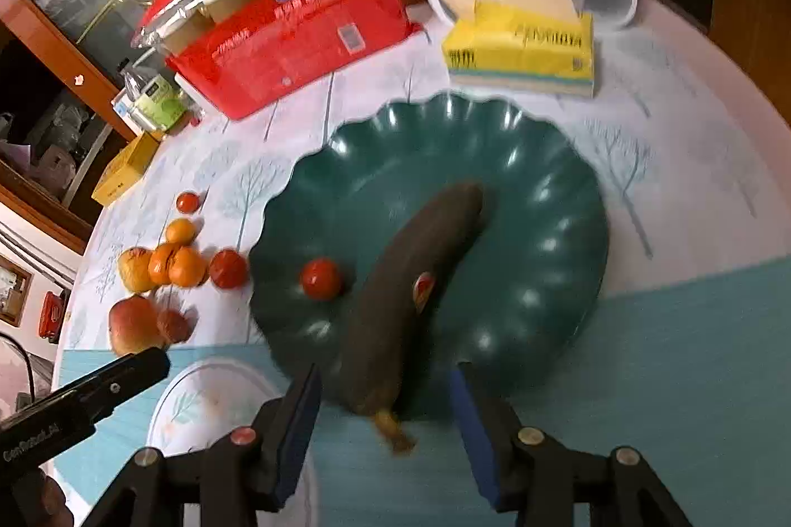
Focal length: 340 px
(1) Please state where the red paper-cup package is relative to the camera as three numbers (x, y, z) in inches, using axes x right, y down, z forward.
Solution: -5.6, -11.6, 11.0
